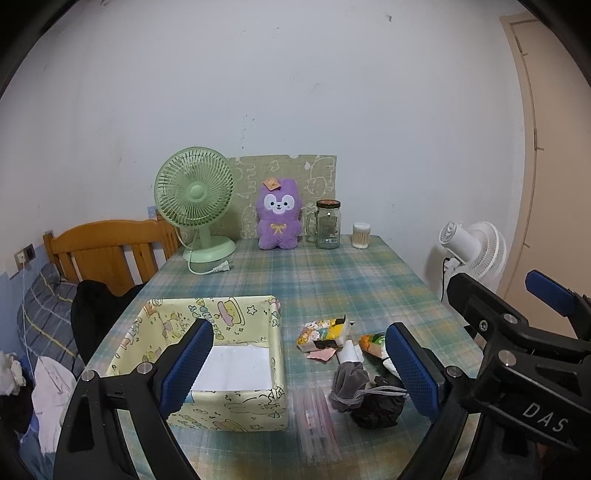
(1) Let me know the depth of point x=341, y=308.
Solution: 43.1 centimetres
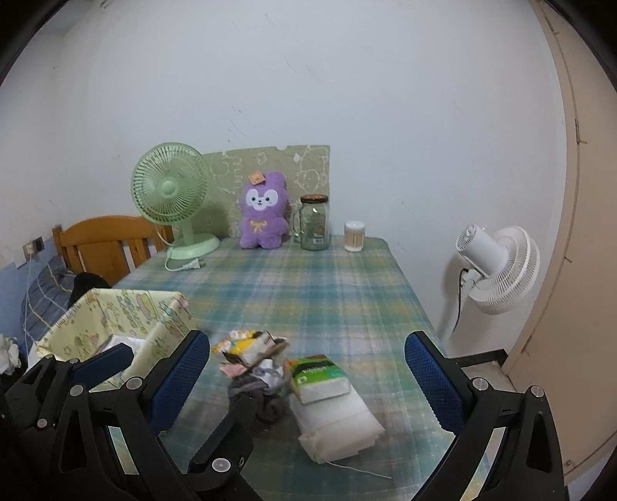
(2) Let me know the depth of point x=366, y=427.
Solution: 18.1 centimetres
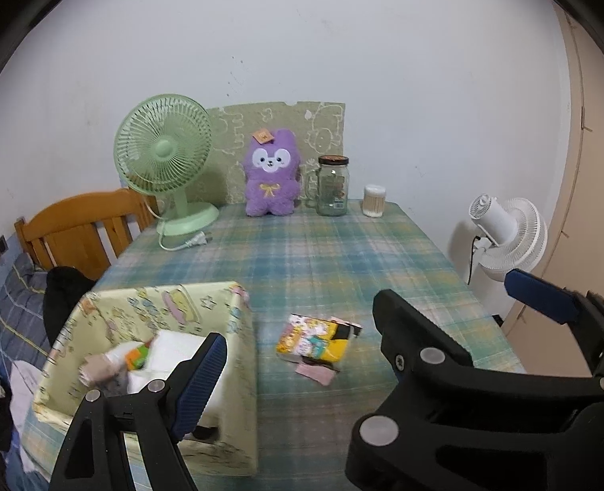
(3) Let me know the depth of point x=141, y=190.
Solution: 43.3 centimetres
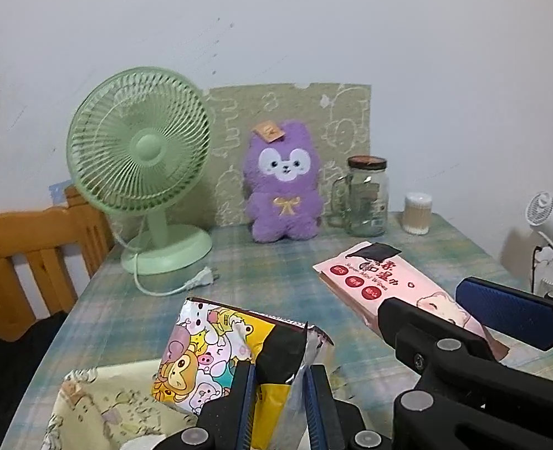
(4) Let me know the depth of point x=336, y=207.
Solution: 69.3 centimetres
